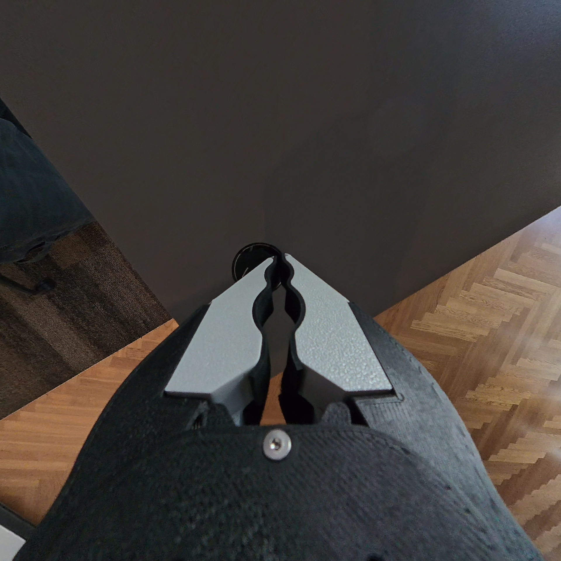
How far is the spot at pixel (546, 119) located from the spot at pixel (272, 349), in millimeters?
around 252 mm
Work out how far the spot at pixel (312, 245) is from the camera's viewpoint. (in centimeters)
around 16.2 cm
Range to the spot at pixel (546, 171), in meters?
around 0.172 m
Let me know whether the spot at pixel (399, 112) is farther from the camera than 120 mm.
yep
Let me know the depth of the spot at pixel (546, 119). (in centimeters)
around 16.6 cm
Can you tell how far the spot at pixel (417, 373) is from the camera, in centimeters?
around 6.9 cm
